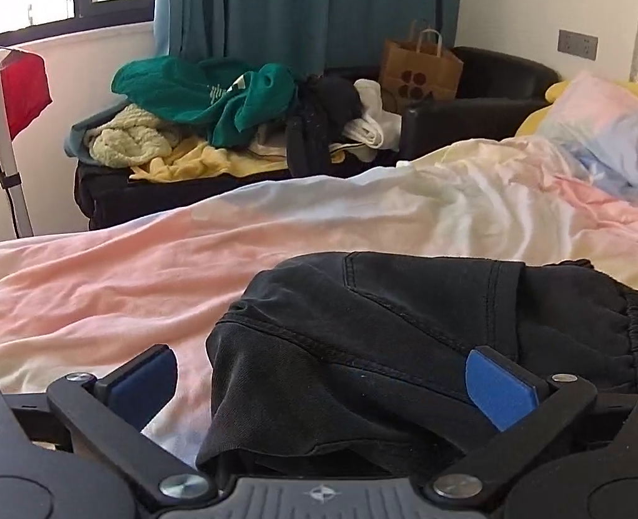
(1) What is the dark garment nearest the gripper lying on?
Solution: It is lying on a bed with a pastel, multicoloured cover.
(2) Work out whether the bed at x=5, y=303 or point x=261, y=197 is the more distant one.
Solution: Point x=261, y=197
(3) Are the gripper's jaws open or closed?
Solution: The gripper's jaws are open.
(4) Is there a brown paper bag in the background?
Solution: Yes, there is a brown paper bag with handles in the background.
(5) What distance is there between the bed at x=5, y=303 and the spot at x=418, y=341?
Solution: 16.6 inches
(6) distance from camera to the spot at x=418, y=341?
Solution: 13.2 inches
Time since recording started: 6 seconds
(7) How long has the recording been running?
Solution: 6 seconds
